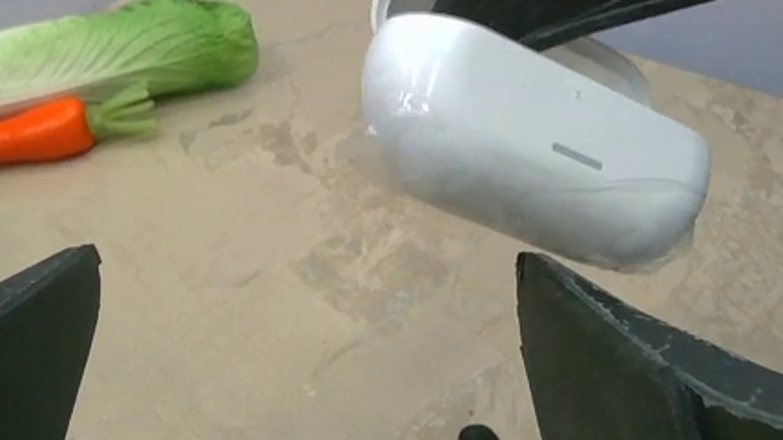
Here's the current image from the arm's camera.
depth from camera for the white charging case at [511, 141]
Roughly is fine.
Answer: 107 millimeters.
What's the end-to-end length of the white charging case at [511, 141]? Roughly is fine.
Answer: 58 millimeters.
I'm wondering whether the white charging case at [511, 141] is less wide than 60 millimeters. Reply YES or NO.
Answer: YES.
